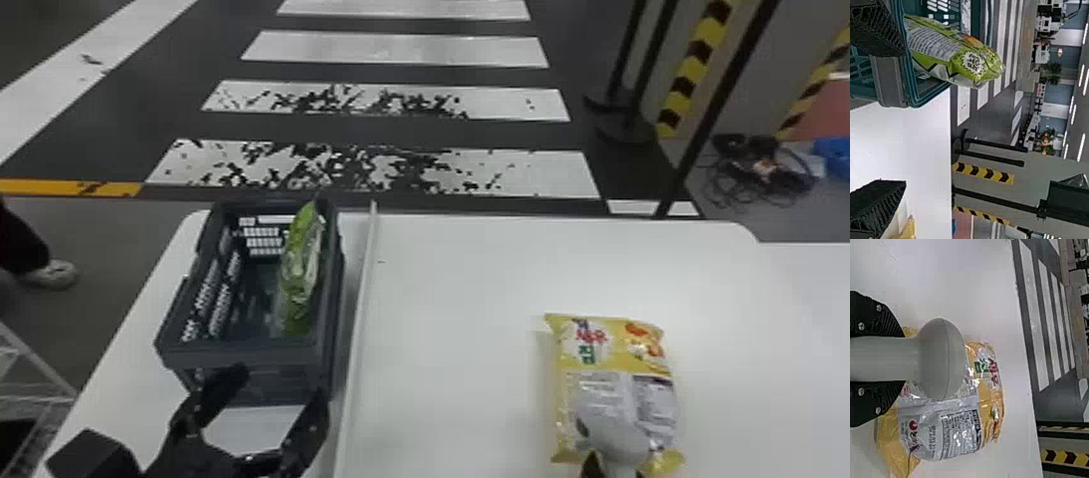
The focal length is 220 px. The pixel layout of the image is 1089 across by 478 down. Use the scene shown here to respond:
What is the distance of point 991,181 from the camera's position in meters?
2.677

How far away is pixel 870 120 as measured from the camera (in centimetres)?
41.4

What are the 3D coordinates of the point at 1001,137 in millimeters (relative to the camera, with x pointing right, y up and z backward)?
(893, -504, -5871)

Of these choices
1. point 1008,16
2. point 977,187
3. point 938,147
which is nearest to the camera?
point 938,147

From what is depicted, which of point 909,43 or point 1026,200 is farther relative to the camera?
point 1026,200

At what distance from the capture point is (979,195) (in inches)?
72.10

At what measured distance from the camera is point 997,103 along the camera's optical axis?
15.359ft

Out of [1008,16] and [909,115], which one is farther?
[1008,16]

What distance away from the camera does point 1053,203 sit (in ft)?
5.510

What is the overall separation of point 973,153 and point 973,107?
0.874 metres

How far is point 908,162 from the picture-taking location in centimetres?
54.9

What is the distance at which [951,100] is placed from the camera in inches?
98.04

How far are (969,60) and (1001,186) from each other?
2.547 metres

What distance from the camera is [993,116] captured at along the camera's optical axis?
178.99 inches

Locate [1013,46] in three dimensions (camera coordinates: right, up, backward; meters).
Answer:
(1.124, 1.851, -5.368)

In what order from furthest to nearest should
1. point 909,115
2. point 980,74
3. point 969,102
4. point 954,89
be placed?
point 969,102 → point 954,89 → point 909,115 → point 980,74

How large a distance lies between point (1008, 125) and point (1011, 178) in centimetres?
417.3

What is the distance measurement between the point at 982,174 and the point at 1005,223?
2.408ft

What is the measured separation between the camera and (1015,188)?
257.5 cm

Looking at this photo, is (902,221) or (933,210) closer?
(902,221)

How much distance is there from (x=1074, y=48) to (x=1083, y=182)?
13.672 metres

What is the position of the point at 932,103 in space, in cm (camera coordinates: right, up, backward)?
(-10.1, 4.5, -60.6)

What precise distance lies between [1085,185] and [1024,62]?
5640 mm
